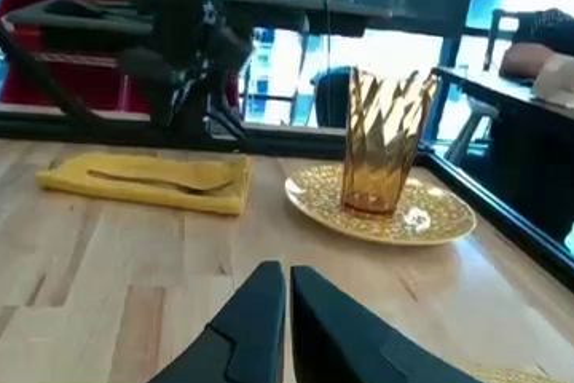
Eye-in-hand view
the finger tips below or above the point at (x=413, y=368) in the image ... Above.
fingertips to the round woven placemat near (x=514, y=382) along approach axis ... 191 mm.
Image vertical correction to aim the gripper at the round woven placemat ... Down.
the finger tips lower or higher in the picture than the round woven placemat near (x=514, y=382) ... Higher.
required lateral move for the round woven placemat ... Right.
